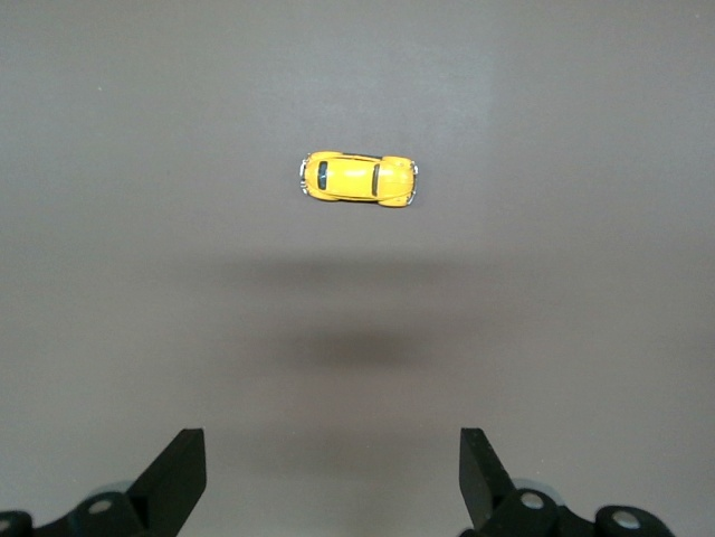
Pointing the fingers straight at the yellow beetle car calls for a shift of 0.016 meters left and 0.131 meters up.
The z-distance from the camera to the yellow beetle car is 0.402 meters.
